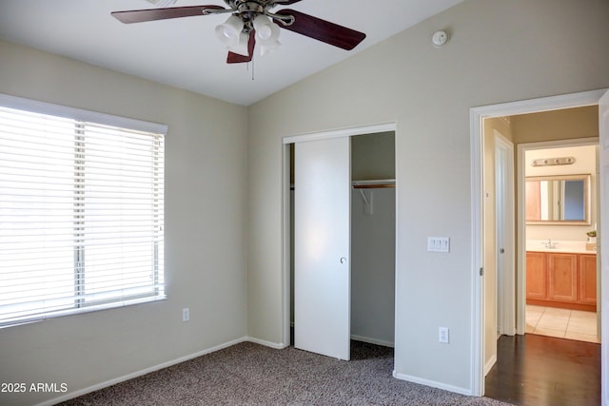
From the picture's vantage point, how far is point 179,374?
11.3 ft

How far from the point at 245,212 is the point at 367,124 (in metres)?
1.64

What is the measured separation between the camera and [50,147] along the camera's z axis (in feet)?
9.59

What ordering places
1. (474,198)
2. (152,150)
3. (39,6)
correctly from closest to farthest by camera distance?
1. (39,6)
2. (474,198)
3. (152,150)

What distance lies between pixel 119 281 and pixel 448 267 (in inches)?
102

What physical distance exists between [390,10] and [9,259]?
3.13 m

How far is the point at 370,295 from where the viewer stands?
4266 millimetres

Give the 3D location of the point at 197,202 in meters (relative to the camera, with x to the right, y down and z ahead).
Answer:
(-1.01, -0.01, 3.88)

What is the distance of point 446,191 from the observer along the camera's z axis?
313 cm

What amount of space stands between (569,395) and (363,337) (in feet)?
6.04

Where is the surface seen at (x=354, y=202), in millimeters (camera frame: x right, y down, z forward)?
(531, -10, 4375)

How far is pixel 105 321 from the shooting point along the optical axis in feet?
10.4

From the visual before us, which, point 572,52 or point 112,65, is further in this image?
point 112,65

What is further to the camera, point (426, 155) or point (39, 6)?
point (426, 155)

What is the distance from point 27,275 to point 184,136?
1673 mm

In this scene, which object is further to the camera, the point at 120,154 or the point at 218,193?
the point at 218,193

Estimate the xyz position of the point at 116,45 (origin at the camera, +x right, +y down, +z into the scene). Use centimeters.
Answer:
(-132, -111, 289)

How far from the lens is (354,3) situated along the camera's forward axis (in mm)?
2797

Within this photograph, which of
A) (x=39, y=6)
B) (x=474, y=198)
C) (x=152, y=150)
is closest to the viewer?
(x=39, y=6)

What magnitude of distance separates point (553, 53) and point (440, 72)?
0.75 metres

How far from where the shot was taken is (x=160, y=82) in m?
3.59

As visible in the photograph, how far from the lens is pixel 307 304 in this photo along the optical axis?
4.00 m

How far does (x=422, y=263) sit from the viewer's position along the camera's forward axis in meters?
3.24
